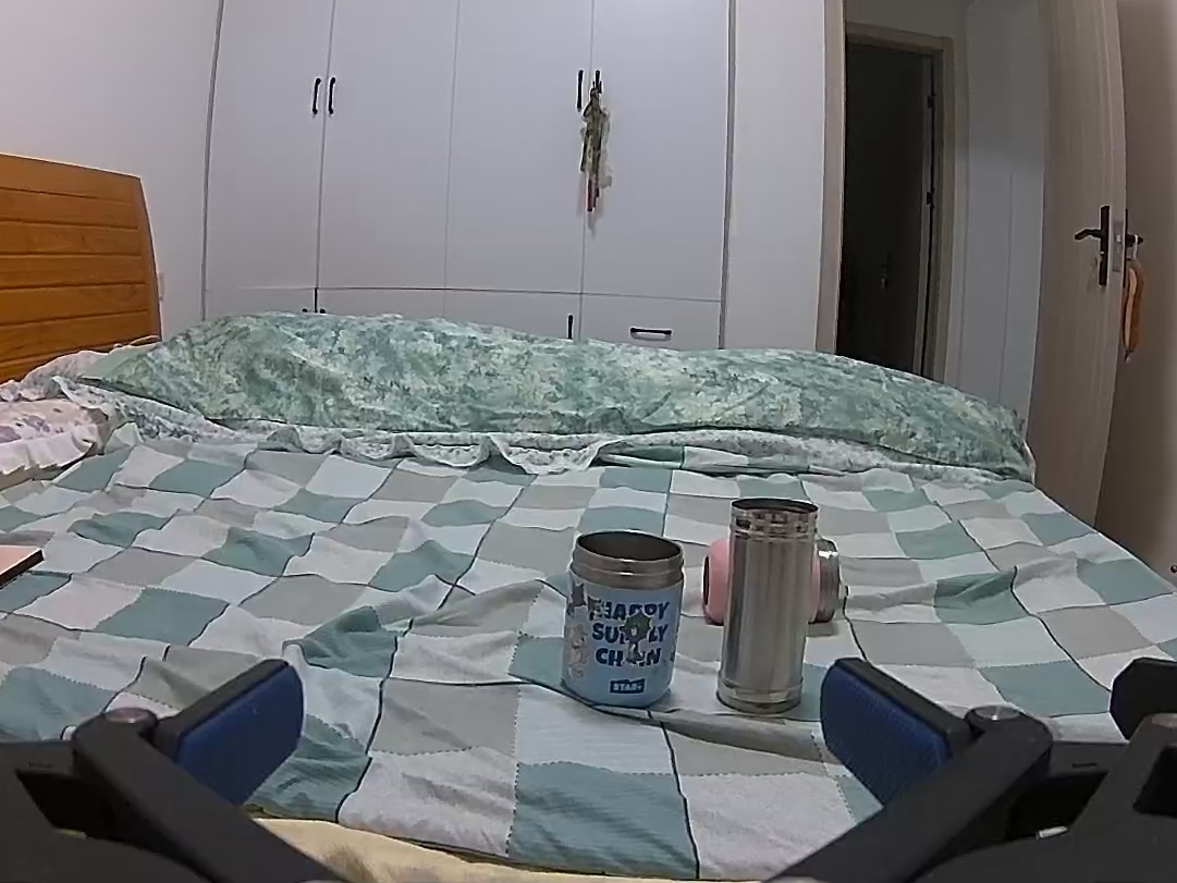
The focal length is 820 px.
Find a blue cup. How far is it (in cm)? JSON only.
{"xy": [623, 616], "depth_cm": 53.7}
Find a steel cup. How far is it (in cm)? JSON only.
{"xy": [767, 605], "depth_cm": 55.2}
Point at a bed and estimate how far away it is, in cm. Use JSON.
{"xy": [416, 698], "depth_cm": 53.9}
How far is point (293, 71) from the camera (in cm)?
235.8
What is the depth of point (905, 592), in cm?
75.9
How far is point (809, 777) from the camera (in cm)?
46.2
